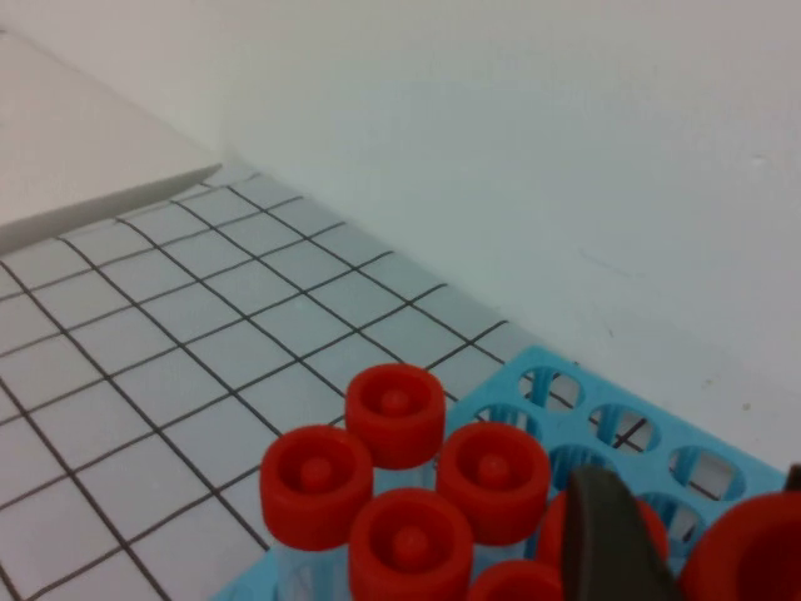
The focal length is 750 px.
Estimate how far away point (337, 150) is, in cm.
46.9
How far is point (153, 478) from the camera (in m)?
0.316
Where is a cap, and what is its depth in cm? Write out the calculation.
Position in the image: (316, 482)
Edge pixels: (316, 426), (316, 550)
Apparent span = 550 - 426 = 124 px
Physical span ≈ 3.1 cm
Distance = focal length × physical span / apparent span = 750 × 3.1 / 124 = 18.8 cm
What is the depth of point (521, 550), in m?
0.190
